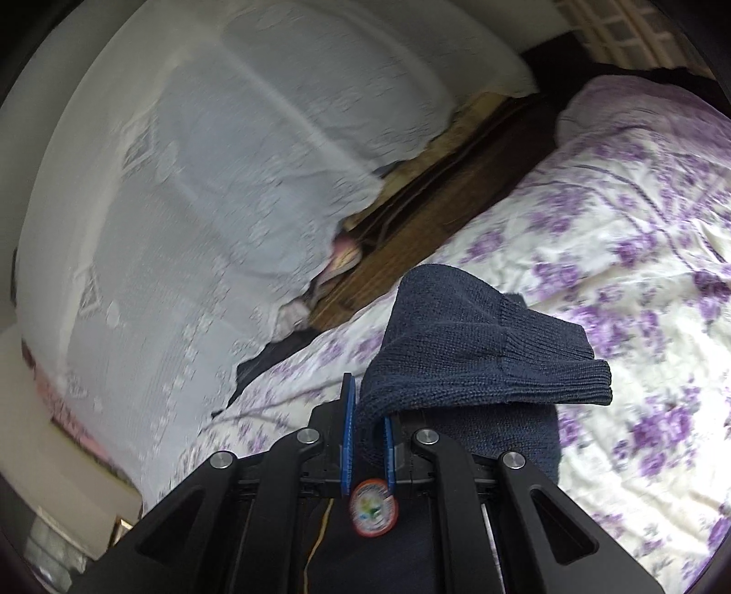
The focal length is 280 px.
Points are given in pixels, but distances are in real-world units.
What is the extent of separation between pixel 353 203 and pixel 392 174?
0.092 m

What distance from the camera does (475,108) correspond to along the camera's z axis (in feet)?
1.325

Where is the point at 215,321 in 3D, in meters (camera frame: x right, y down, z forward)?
(-0.363, 0.024, 0.605)

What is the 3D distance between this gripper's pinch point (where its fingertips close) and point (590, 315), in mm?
164

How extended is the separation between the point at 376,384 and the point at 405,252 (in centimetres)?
43.1

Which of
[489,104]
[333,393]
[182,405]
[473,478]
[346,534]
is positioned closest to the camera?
[473,478]

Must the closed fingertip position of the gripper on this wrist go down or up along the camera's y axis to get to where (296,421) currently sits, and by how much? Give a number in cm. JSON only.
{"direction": "down", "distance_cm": 11.2}

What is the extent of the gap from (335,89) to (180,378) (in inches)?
31.25

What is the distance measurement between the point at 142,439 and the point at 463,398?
115.4 centimetres

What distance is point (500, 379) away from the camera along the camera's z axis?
0.326ft

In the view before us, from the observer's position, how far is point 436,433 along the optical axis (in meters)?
0.080

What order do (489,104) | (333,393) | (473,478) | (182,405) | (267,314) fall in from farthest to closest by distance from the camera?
(182,405) > (267,314) > (489,104) > (333,393) > (473,478)

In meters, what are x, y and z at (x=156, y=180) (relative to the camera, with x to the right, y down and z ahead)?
(-0.467, -0.289, 0.441)

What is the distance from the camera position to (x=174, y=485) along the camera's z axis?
62.3cm

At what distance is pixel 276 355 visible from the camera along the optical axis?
0.642 meters

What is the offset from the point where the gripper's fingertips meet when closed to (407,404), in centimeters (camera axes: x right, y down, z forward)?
(1.3, -0.3, -3.2)

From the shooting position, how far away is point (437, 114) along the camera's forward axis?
40.9 centimetres

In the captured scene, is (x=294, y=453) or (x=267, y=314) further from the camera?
(x=267, y=314)

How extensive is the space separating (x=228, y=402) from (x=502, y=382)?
788 mm

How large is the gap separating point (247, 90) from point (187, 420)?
901 mm

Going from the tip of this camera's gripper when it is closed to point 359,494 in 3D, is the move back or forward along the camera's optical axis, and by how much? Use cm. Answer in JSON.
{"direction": "forward", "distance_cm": 6.9}

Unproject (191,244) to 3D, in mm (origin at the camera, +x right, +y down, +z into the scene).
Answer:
(-379, -145, 511)

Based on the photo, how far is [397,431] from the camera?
8.8 cm

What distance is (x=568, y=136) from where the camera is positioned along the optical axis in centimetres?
23.9

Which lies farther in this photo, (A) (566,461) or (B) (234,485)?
(A) (566,461)

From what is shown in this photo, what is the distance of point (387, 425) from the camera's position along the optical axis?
9.3 cm

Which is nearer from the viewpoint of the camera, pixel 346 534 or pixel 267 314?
pixel 346 534
